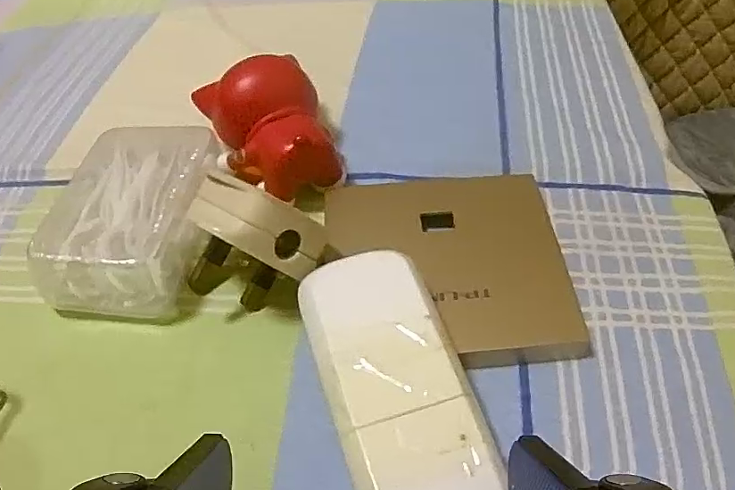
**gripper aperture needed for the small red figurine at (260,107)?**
roughly 0.041 m

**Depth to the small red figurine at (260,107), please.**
roughly 0.264 m

